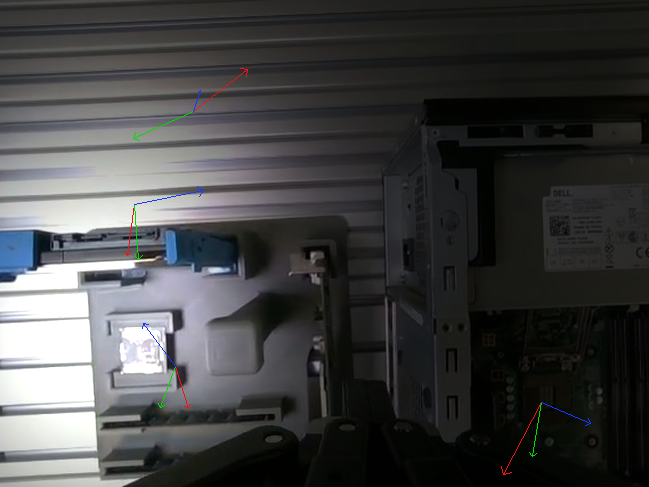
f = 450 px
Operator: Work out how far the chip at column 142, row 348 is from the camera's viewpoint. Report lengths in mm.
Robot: 360 millimeters
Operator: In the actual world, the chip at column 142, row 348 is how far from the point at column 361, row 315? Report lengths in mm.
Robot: 179 millimeters
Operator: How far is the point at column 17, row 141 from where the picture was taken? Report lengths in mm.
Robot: 384 millimeters
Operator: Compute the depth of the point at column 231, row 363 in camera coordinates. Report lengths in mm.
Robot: 235 millimeters
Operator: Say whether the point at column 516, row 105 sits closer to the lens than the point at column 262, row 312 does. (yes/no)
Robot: yes
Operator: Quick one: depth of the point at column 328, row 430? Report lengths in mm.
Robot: 110 millimeters
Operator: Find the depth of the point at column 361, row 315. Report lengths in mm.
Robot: 377 millimeters
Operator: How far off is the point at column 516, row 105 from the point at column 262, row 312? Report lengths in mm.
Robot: 199 millimeters
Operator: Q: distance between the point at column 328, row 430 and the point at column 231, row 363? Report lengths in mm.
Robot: 135 millimeters
